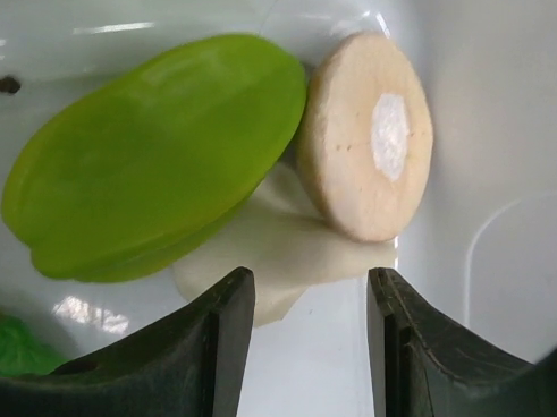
How far does the spot at pixel (x=455, y=36) lie from the point of view of this shot?
about 18.1 cm

How far is the spot at pixel (x=329, y=84) from where the picture was taken?
about 15.1 cm

How far away from the viewer does the spot at pixel (x=99, y=60) sit?
about 16.0 cm

Now determine: the spot at pixel (x=404, y=86) or the spot at pixel (x=207, y=197), which is farther from the camera?
the spot at pixel (x=404, y=86)

Please verify whether the lens is less than 5.8 cm from the spot at pixel (x=216, y=297).
no

Let me know the depth of the spot at pixel (x=201, y=401).
about 8.2 cm

